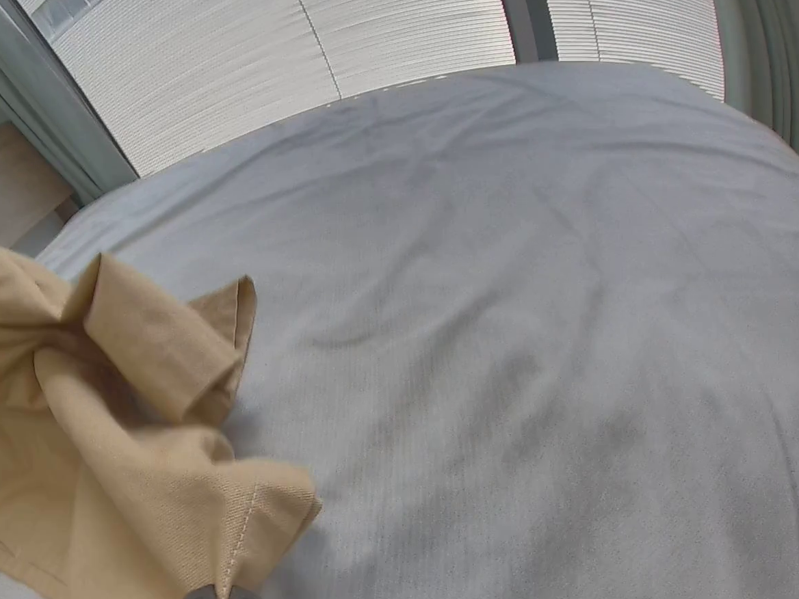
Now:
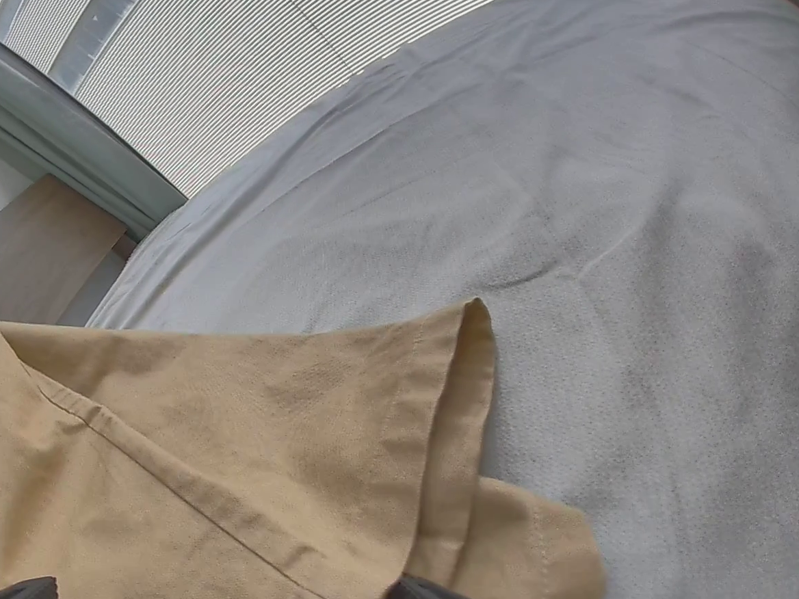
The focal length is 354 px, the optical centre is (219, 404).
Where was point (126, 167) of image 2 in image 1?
[88, 132]
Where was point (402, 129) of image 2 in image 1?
[326, 184]
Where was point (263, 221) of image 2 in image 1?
[192, 232]
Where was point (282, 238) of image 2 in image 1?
[201, 256]
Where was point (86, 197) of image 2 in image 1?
[41, 152]
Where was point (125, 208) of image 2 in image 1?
[75, 173]
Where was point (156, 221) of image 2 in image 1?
[103, 191]
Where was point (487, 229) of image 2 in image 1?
[338, 298]
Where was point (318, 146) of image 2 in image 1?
[260, 172]
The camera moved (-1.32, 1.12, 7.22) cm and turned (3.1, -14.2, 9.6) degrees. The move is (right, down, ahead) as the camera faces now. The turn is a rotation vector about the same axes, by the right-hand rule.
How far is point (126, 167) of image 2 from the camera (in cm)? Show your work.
Match in image 1: (88, 132)
Lens distortion: too large to triangulate
Depth: about 107.2 cm
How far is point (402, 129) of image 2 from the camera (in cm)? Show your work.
Match in image 1: (326, 184)
Lens distortion: too large to triangulate
Depth: about 28.6 cm
